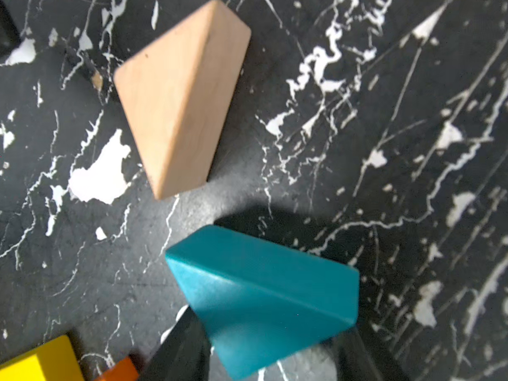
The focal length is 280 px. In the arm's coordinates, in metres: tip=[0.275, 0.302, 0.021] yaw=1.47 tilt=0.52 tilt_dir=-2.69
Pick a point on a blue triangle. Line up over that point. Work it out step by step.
Blue triangle: pixel (272, 298)
Where the gripper would land: (275, 310)
Gap right in the image ≈ 0.006 m
Gap up in the image ≈ 0.015 m
Image right, in the arm's axes = (cos(yaw), sin(yaw)) = (cos(1.47), sin(1.47)) = (0.101, 0.995)
Image up, in the arm's axes = (-sin(yaw), cos(yaw)) = (-0.995, 0.101)
Move = gap right × image right + gap up × image up = 0.006 × (0.101, 0.995) + 0.015 × (-0.995, 0.101) = (-0.014, 0.007) m
Target = tip + move = (0.275, 0.302) + (-0.014, 0.007) = (0.261, 0.309) m
Distance to move = √((-0.014)² + 0.007²) = 0.016 m
Lined up before the move (within 0.02 m)? 0.016 < 0.02, so yes
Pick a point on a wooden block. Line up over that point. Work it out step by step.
Wooden block: pixel (174, 84)
Where the gripper would land: (275, 310)
Gap right in the image ≈ -0.025 m
Gap up in the image ≈ 0.069 m
Image right, in the arm's axes = (cos(yaw), sin(yaw)) = (cos(1.47), sin(1.47)) = (0.101, 0.995)
Image up, in the arm's axes = (-sin(yaw), cos(yaw)) = (-0.995, 0.101)
Move = gap right × image right + gap up × image up = -0.025 × (0.101, 0.995) + 0.069 × (-0.995, 0.101) = (-0.071, -0.018) m
Target = tip + move = (0.275, 0.302) + (-0.071, -0.018) = (0.204, 0.284) m
Distance to move = √((-0.071)² + (-0.018)²) = 0.073 m
Lined up before the move (within 0.02 m)? 0.073 ≥ 0.02, so no
